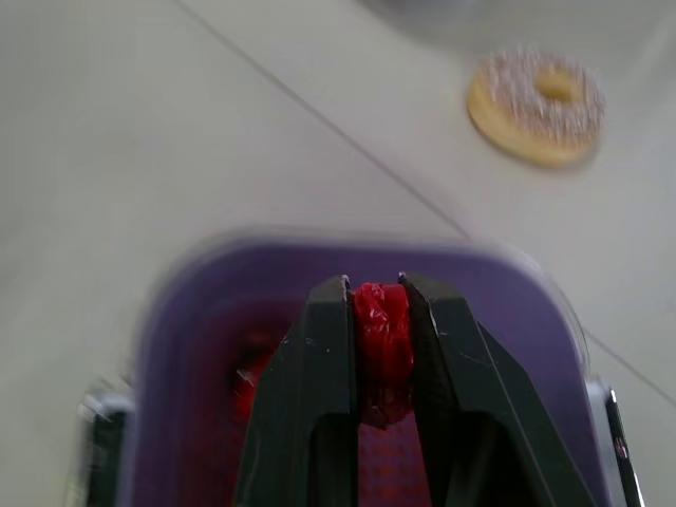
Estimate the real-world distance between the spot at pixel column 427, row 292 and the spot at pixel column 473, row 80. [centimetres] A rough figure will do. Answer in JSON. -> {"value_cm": 22}
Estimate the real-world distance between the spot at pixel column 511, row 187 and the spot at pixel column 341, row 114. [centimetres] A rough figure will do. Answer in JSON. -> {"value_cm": 11}
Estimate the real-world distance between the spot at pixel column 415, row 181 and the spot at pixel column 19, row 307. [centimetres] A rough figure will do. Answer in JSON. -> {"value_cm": 20}
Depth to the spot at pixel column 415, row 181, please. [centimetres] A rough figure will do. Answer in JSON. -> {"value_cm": 24}
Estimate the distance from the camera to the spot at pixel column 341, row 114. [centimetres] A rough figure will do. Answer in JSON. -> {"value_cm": 25}
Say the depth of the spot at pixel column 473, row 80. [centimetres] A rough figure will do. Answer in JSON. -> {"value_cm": 25}
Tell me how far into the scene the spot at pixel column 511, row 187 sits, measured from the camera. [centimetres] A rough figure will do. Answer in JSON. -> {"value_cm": 25}
